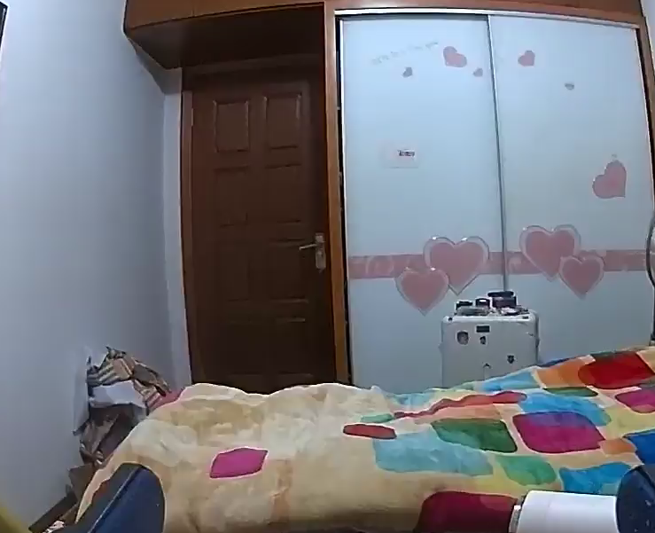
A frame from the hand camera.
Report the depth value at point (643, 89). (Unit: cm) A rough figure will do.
roughly 223 centimeters
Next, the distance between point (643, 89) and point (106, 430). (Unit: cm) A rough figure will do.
roughly 282 centimeters
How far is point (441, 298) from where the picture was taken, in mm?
roughly 2352 millimeters
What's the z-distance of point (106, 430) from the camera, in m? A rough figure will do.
roughly 1.91 meters
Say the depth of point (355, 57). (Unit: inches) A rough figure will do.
roughly 94 inches
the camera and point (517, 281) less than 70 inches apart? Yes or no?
no
